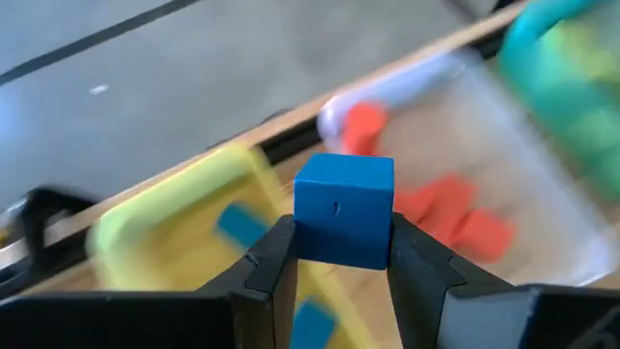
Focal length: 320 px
- distance camera the blue cube @ <343, 182>
In mm, please. Just the number.
= 94
- open gripper how much for the blue cube @ <343, 182>? In mm, please. Just the number.
= 28
